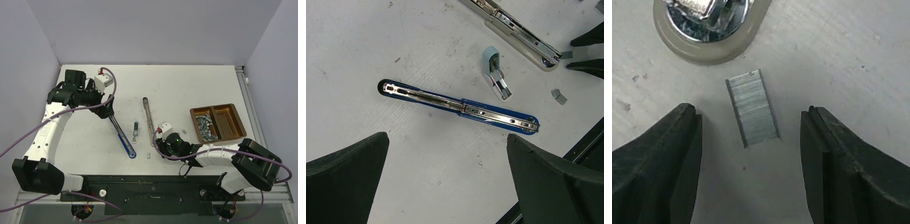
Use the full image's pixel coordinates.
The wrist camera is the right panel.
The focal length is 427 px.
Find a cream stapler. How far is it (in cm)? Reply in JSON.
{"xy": [709, 38], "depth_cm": 14.5}
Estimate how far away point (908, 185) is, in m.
0.08
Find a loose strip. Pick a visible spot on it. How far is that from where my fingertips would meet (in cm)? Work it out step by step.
Where the fingertips would meet: at (750, 114), depth ≈ 14.9 cm
Loose strip: at (751, 108), depth ≈ 15.3 cm
Ahead = object depth - fingertip depth = 15.3 - 14.9 = 0.4 cm
Right of the fingertips ≈ 0.0 cm
Down from the fingertips ≈ -0.2 cm
Straight-line distance = sqrt(ahead^2 + right^2 + down^2) = sqrt(0.4^2 + 0.0^2 + (-0.2)^2) = 0.4 cm
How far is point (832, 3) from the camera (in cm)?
15.2
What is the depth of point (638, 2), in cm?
15.6
